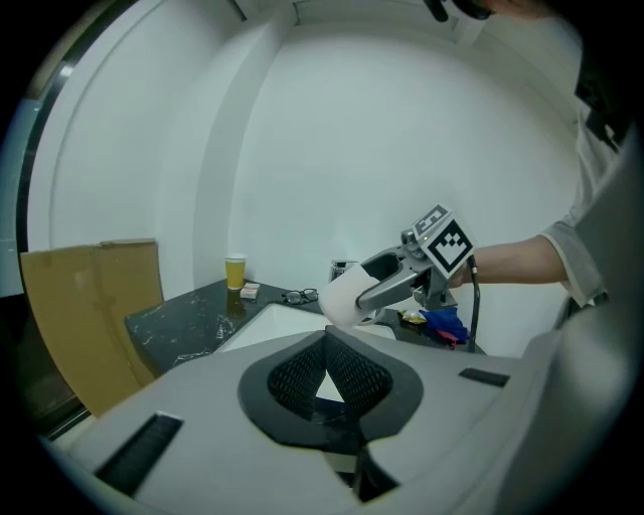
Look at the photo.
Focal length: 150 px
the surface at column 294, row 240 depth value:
24.3 inches
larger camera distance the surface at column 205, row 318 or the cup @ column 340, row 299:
the surface at column 205, row 318
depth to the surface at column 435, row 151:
19.6 inches
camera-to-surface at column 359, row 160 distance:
21.6 inches
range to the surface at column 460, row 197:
20.0 inches
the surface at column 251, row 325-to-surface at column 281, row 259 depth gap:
9.8 inches
